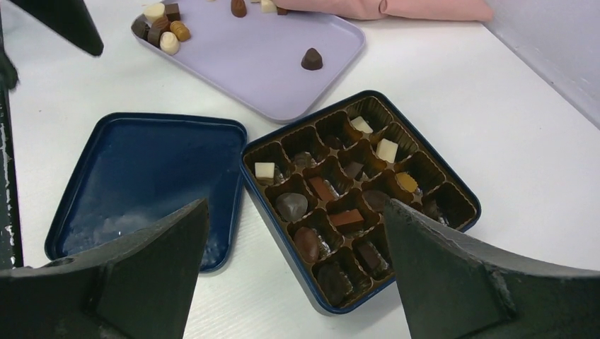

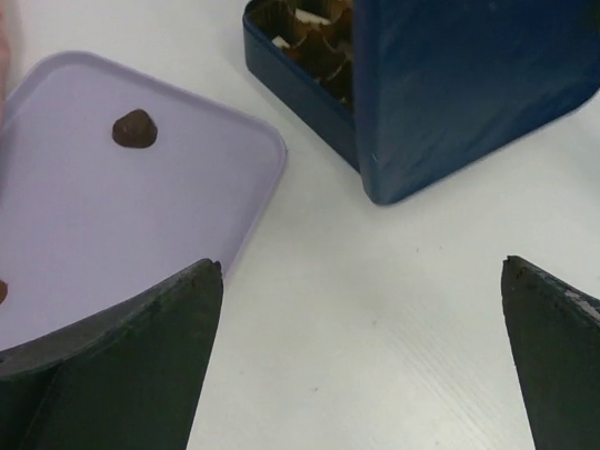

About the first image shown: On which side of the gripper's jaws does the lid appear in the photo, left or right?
left
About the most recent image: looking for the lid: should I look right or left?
right
